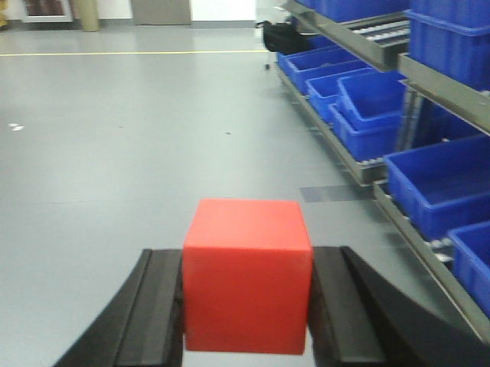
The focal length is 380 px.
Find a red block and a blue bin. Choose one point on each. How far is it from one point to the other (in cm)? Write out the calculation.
Red block: at (247, 260), depth: about 10.3 cm
Blue bin: at (438, 181), depth: about 144.3 cm
Offset across the image: about 72.1 cm
Depth offset = 144.3 - 10.3 = 134.0 cm
Straight-line distance = sqrt(offset across the image^2 + depth offset^2) = sqrt(72.1^2 + 134.0^2) = 152.2 cm
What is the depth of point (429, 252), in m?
1.194
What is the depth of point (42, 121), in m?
2.609
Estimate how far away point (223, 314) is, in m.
0.107
